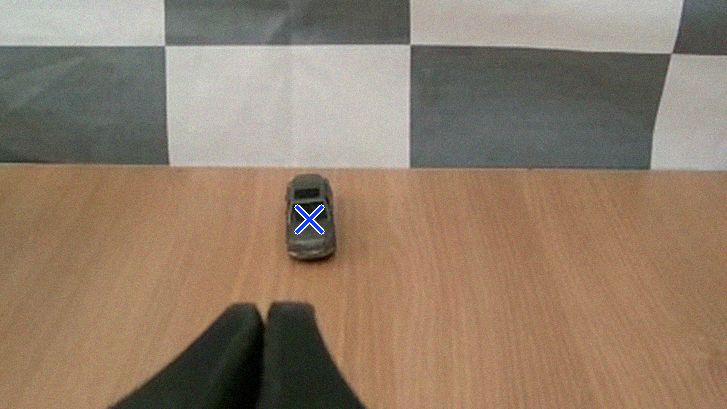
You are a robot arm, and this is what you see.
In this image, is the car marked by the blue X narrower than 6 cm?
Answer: yes
